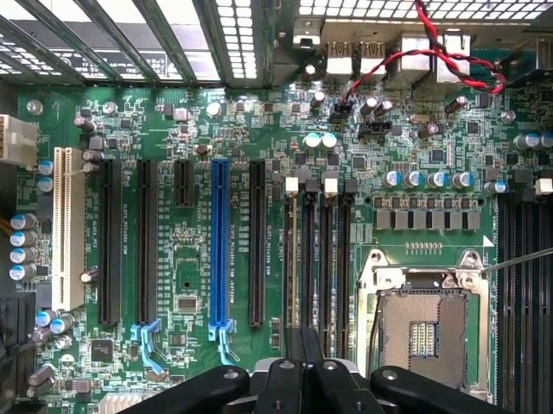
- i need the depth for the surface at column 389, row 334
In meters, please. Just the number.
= 0.194
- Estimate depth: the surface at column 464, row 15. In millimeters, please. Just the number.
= 155
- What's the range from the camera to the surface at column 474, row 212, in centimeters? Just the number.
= 19.1
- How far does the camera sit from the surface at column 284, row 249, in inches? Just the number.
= 7.6
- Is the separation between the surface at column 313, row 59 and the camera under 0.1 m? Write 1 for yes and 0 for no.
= 0
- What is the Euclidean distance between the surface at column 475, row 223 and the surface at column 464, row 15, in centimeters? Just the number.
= 10.7
